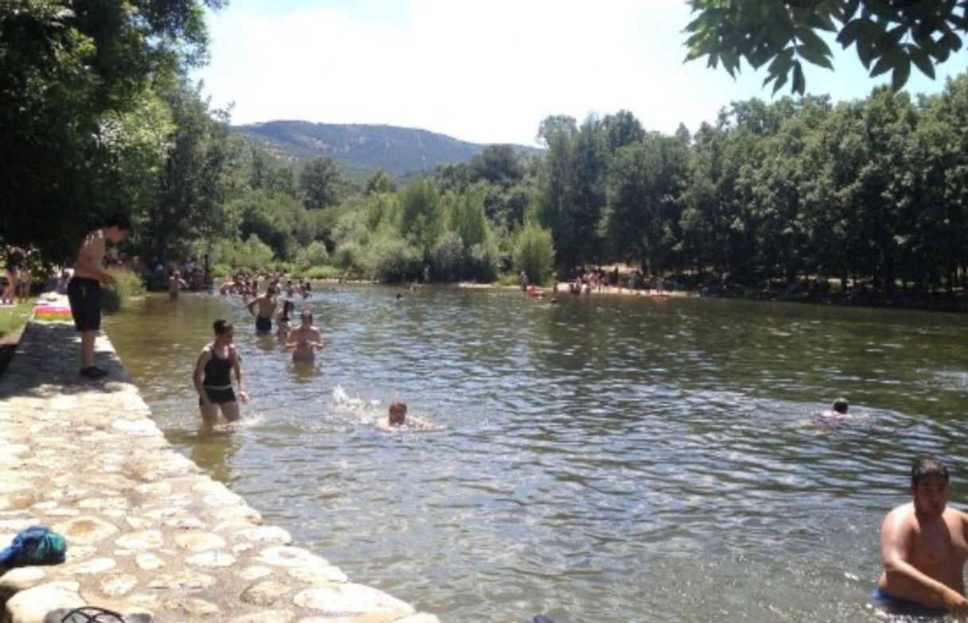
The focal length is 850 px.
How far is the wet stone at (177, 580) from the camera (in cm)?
489.5
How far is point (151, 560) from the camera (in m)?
5.16
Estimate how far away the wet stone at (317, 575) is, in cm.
514.8
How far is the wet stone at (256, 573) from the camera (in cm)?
510.5
